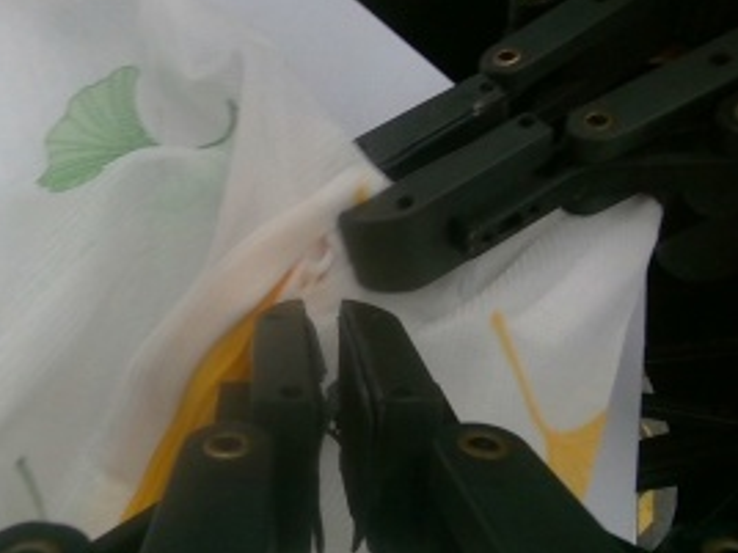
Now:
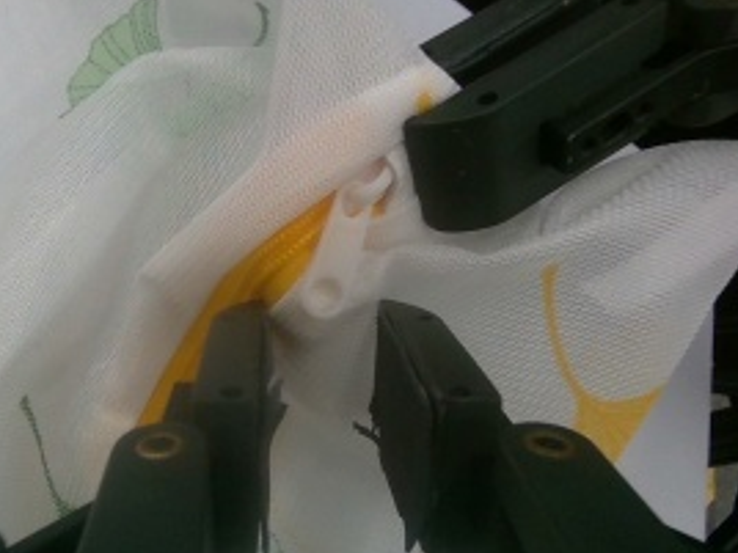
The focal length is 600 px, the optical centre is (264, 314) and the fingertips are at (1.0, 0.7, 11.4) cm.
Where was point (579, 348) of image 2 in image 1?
[525, 378]
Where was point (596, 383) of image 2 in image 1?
[552, 413]
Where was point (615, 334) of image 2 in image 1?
[556, 366]
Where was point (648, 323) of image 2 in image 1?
[576, 355]
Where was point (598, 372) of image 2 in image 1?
[550, 403]
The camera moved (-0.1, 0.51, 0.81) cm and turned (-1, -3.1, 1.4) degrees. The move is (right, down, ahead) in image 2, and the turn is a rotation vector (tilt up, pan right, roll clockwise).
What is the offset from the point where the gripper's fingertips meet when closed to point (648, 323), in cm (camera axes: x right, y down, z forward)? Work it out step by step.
In image 1: (576, 355)
Lens distortion: small
Corrected for the turn = (576, 355) rotated by (1, 3.1, -1.4) degrees = (619, 337)
Parallax in x = 619 - 648 = -29 px
Pixels from centre = 619 - 264 = 355 px
Depth = (focal length * move right - pixels from centre * move ahead) / parallax = (600 * (-0.1) - 355 * 0.81) / (-29) = (-60 - 287.55) / (-29) = -347.55 / (-29) = 12.0 cm
Right of the camera = (x - centre x) * depth / focal length = (648 - 264) * 12.0 / 600 = 7.7 cm
Down from the camera = (y - centre y) * depth / focal length = (323 - 314) * 12.0 / 600 = 0.2 cm
Offset = (right, down, depth) - fingertips = (7.7, 0.2, 12.0) - (1.0, 0.7, 11.4) = (6.7, -0.5, 0.6) cm
Between the fingers? no
